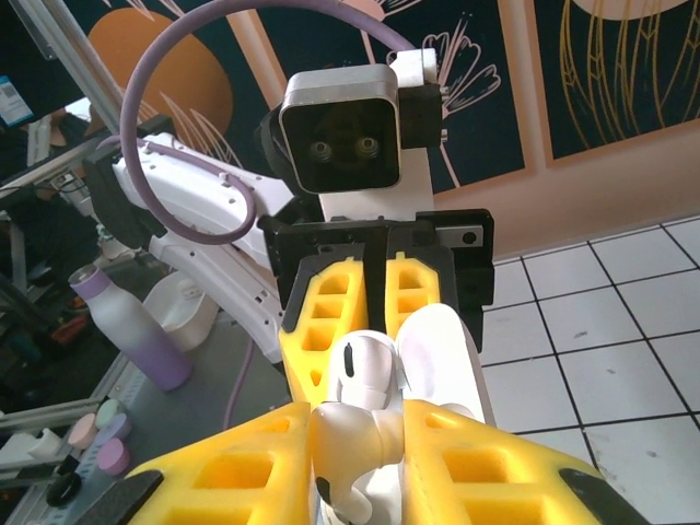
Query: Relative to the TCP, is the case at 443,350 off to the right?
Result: Yes
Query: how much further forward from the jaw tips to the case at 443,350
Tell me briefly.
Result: 0.9 inches more.
